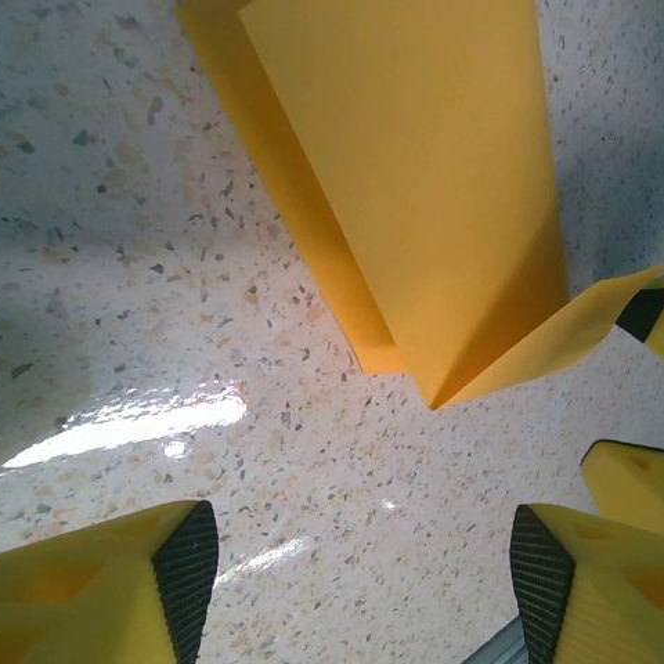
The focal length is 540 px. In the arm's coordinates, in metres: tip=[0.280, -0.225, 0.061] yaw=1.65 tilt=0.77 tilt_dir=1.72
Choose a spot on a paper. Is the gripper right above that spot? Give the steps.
Paper: at (390, 121)
Where the gripper would land: (215, 413)
Gap right in the image ≈ 0.053 m
Gap up in the image ≈ 0.063 m
Image right, in the arm's axes = (cos(yaw), sin(yaw)) = (cos(1.65), sin(1.65)) = (-0.079, 0.997)
Image up, in the arm's axes = (-sin(yaw), cos(yaw)) = (-0.997, -0.079)
Move = gap right · image right + gap up · image up = 0.053 · (-0.079, 0.997) + 0.063 · (-0.997, -0.079) = (-0.067, 0.048) m
Target = tip + move = (0.280, -0.225) + (-0.067, 0.048) = (0.213, -0.177) m
Length of the move = √((-0.067)² + 0.048²) = 0.082 m
Lined up (within 0.02 m)? 0.082 ≥ 0.02, so no
